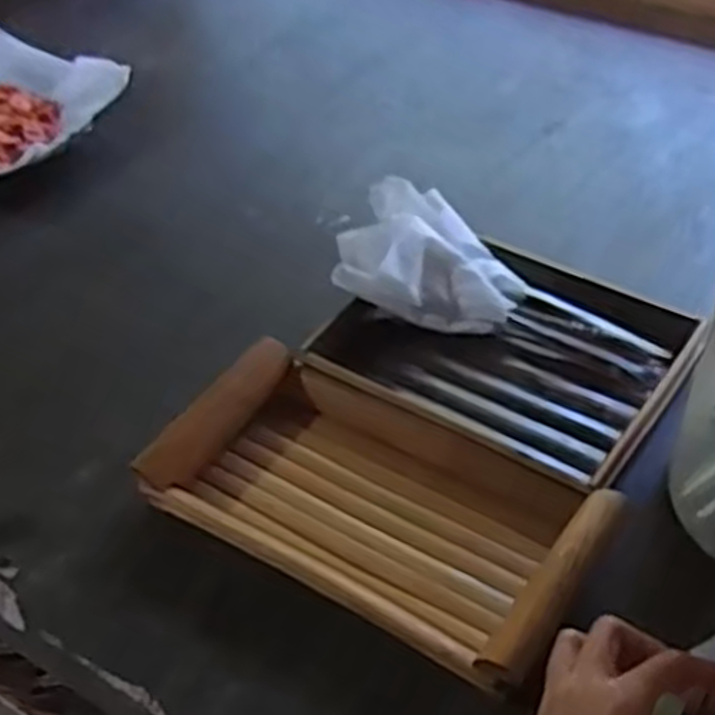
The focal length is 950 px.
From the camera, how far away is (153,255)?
714 millimetres

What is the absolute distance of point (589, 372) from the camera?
1.968 feet

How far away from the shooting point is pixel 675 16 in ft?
3.148

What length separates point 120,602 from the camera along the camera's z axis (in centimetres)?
50.5

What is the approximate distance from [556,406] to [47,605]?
319 millimetres

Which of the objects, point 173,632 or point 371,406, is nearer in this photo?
point 173,632

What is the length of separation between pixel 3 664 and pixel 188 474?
50.1cm

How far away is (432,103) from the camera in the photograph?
0.867 m

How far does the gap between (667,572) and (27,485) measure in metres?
0.371

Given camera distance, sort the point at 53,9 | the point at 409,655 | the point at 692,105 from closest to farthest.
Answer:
the point at 409,655, the point at 692,105, the point at 53,9

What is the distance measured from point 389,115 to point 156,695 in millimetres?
557

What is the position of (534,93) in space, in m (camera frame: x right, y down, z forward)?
(0.155, -0.223, 0.869)

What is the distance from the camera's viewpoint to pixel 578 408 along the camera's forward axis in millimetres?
580

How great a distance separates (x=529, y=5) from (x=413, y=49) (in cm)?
17.5

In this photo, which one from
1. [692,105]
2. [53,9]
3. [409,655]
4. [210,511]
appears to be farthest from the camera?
[53,9]

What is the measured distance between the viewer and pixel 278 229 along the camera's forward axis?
744mm

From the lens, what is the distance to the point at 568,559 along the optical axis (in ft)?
1.515

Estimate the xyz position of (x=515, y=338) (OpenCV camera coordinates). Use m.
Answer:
(0.103, -0.009, 0.621)

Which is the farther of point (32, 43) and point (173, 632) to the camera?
point (32, 43)

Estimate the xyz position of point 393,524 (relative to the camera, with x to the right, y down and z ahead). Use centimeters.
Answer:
(2.1, 9.8, 54.1)

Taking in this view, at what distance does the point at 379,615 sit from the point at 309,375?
6.90 inches

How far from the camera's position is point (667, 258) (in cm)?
68.9

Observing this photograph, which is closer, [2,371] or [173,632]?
[173,632]
